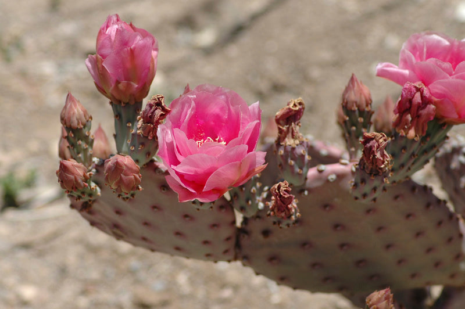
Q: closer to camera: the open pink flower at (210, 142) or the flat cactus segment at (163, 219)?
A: the open pink flower
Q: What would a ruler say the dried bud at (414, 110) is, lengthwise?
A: about 1.4 inches
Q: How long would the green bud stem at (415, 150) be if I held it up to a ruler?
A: about 2.0 inches
